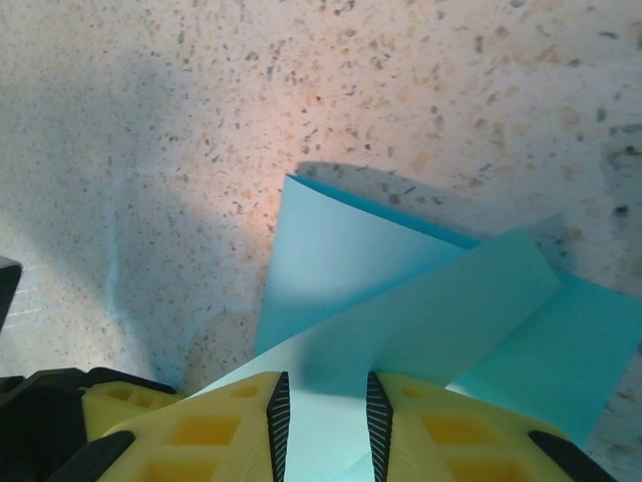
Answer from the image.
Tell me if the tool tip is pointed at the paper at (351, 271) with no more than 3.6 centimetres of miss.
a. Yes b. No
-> a
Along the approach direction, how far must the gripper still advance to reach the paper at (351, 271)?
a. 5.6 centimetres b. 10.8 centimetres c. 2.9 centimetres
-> c
